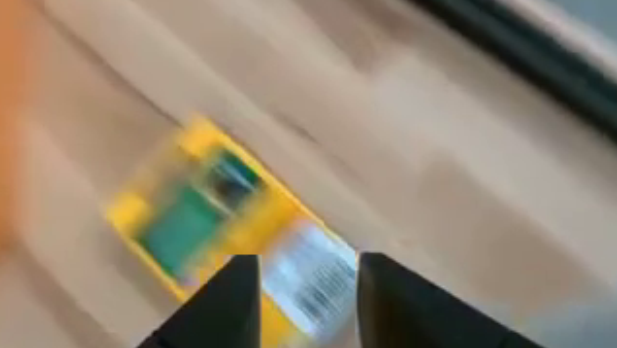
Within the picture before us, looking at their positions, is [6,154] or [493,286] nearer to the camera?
[493,286]

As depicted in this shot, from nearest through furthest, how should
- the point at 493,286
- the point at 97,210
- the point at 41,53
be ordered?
the point at 493,286, the point at 97,210, the point at 41,53

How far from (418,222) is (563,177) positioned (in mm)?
69

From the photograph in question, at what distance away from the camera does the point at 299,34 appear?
338mm

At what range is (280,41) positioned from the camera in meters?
0.338

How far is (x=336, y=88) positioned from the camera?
325 millimetres

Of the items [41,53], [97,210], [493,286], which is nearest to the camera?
[493,286]

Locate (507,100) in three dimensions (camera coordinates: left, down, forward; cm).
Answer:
(-9.6, -3.6, 31.5)

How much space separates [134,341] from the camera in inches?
11.37

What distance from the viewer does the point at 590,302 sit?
0.279m

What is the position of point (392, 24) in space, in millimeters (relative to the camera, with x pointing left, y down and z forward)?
(-43, -78, 335)

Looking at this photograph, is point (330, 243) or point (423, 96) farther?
point (423, 96)

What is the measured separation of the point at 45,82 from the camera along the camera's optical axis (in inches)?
13.46

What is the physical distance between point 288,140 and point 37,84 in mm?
146

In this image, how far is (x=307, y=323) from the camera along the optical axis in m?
0.274

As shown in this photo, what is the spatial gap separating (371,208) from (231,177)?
6.8cm

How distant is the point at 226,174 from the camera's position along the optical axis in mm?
302

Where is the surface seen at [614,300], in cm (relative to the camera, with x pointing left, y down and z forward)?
(-12.9, 5.4, 27.9)

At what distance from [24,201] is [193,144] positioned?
9.6 cm

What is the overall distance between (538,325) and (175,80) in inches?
8.35

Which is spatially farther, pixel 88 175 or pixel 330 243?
pixel 88 175

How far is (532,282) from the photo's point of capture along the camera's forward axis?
0.284 m

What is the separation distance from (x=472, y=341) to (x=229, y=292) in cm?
3.3
